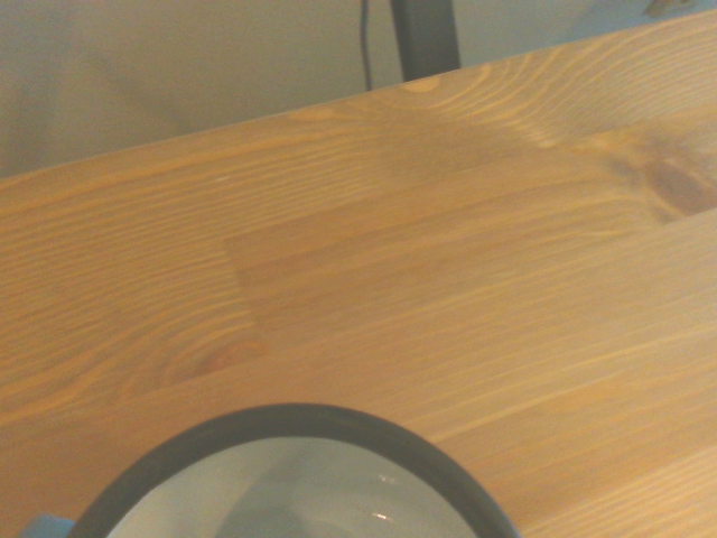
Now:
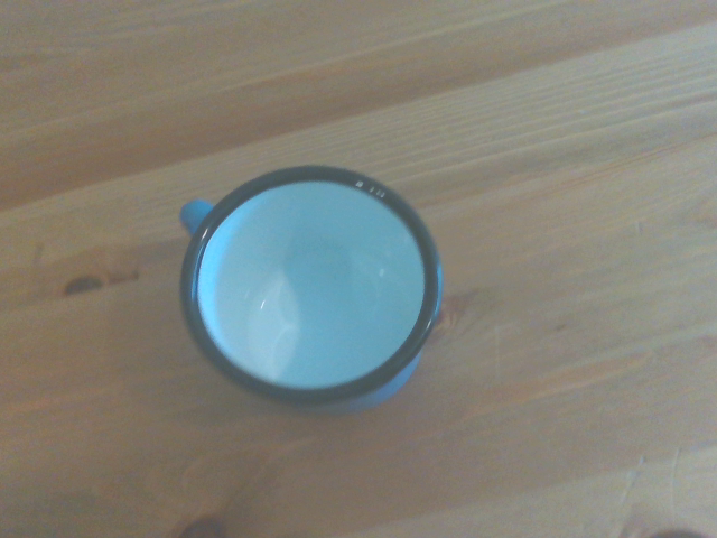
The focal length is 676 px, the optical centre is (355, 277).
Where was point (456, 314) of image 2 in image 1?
out of view
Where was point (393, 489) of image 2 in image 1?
out of view
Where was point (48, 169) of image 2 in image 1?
out of view
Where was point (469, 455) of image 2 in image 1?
out of view
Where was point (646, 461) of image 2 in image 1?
out of view
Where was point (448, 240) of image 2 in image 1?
out of view
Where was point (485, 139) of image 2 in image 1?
out of view
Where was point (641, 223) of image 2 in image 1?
out of view
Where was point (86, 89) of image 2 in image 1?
out of view
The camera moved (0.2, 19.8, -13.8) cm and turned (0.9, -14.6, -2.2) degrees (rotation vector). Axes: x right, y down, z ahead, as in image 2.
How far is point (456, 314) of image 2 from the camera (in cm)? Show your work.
Match in image 1: out of view, so can't triangulate
Estimated depth ≈ 30.3 cm
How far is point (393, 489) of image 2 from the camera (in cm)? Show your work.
Match in image 1: out of view, so can't triangulate
Estimated depth ≈ 28.2 cm
